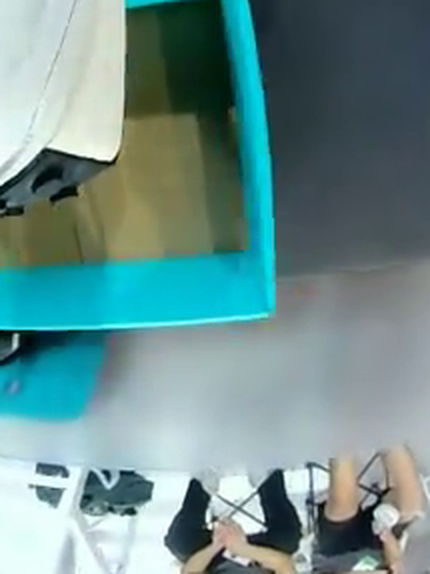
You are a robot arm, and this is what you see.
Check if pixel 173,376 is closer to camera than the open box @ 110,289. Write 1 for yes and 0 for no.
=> 0
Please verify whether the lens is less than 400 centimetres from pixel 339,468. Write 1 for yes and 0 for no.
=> 1
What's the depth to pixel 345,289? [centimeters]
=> about 54.1 centimetres
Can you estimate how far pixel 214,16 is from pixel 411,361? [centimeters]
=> about 55.4 centimetres
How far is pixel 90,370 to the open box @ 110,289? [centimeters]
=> about 66.6 centimetres
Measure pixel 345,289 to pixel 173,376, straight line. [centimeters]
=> about 53.8 centimetres
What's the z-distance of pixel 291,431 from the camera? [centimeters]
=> about 67.9 centimetres
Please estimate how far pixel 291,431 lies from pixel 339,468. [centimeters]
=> about 100.1 centimetres
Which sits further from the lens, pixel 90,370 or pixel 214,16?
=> pixel 90,370
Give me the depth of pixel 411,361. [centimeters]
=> about 61.1 centimetres
